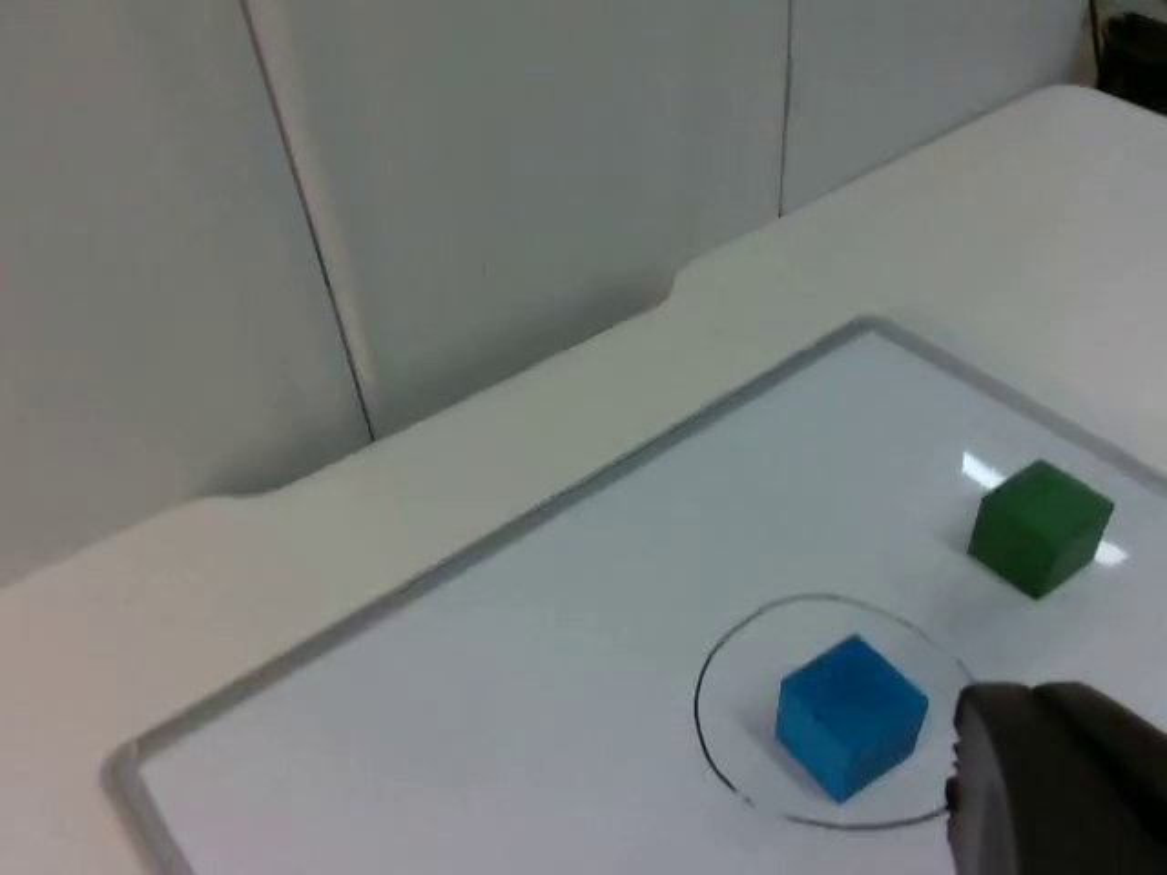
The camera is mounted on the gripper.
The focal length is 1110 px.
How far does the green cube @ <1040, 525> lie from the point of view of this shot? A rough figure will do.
23 inches

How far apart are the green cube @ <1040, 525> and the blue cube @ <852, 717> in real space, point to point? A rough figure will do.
6 inches

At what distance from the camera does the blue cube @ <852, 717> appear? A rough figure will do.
20 inches

